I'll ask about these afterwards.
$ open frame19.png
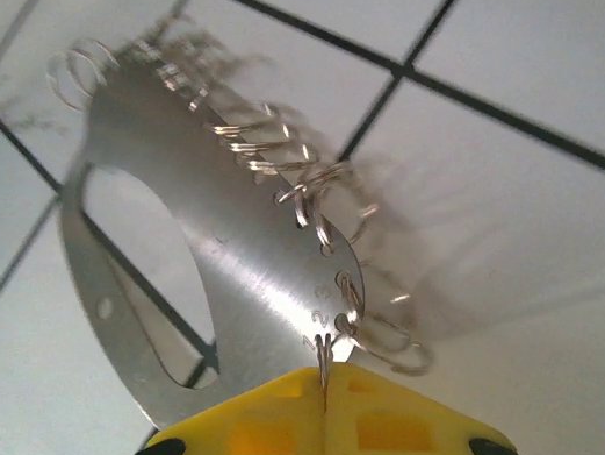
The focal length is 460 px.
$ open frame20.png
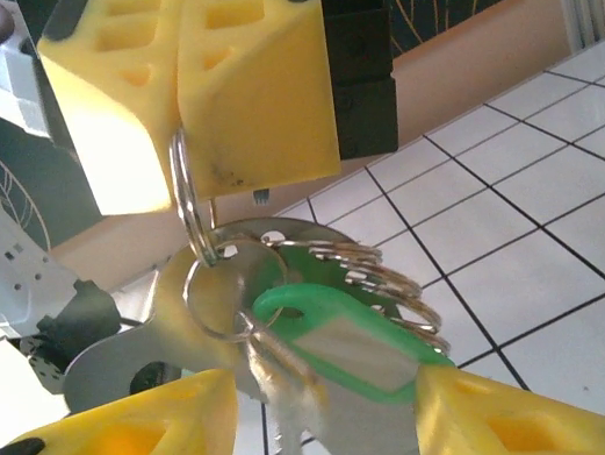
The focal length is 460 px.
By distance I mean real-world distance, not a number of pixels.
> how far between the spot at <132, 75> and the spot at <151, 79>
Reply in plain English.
Close to 0.2 in.
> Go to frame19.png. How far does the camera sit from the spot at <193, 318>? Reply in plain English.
It's roughly 5.6 in from the lens.
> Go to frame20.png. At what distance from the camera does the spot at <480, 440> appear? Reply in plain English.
Around 2.4 in.
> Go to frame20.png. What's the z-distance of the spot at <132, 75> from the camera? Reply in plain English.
That's 2.8 in.
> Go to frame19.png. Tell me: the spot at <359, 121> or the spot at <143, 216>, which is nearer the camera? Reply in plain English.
The spot at <359, 121> is the nearer one.
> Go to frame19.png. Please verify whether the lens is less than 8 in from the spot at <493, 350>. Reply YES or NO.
YES.
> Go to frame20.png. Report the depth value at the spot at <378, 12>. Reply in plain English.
Maybe 5.2 in.
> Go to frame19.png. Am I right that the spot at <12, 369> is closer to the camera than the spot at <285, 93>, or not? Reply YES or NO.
NO.
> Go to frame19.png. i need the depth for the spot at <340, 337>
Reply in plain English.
I'd say 4.5 in.
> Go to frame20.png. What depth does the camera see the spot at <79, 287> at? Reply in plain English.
17.9 in or so.
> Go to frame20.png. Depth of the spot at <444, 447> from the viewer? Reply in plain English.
Roughly 2.9 in.
